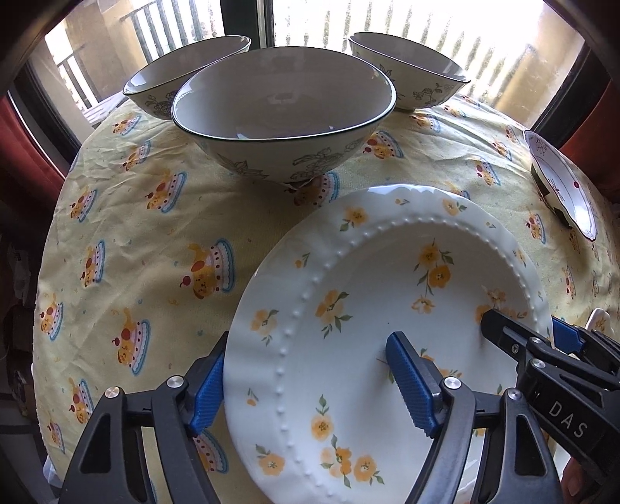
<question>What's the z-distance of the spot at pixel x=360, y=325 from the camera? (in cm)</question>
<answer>12.0 centimetres</answer>
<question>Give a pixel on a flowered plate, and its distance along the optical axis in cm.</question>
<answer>x=388, y=290, 12.5 centimetres</answer>
